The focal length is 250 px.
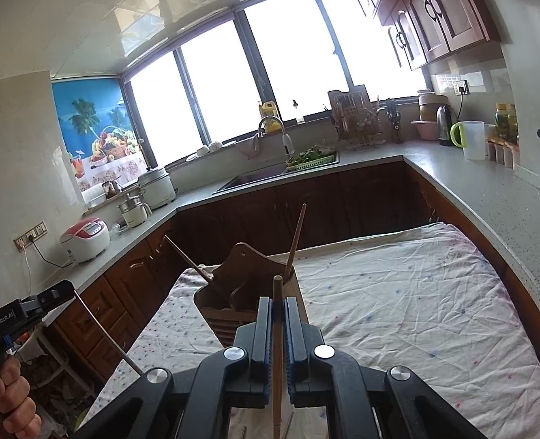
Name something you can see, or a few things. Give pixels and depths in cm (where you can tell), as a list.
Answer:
- wooden utensil holder (241, 285)
- wooden chopstick (276, 350)
- cloth-covered table (410, 305): 36.3 cm

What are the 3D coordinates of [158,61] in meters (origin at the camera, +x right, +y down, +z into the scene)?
(-1.090, -1.572, 1.921)

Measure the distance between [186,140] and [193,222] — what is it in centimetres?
101.6

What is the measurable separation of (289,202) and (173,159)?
1.50m

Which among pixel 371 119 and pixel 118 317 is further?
pixel 371 119

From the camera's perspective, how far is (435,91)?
4.766ft

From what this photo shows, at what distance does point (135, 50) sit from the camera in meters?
1.73

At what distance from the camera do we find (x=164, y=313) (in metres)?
0.58

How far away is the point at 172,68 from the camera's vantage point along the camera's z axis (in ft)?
6.33

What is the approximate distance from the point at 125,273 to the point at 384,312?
1.22 metres

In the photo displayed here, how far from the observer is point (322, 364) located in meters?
0.07

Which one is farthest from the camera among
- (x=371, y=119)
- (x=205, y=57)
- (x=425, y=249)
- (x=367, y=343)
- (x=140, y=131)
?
(x=140, y=131)

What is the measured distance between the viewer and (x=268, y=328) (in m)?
0.09

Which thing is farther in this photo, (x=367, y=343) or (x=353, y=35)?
(x=353, y=35)

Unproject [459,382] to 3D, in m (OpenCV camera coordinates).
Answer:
(0.246, 0.203, 0.197)

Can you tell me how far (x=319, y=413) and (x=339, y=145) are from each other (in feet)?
5.32

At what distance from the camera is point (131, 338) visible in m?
1.04

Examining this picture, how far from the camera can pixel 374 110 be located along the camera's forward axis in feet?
4.66
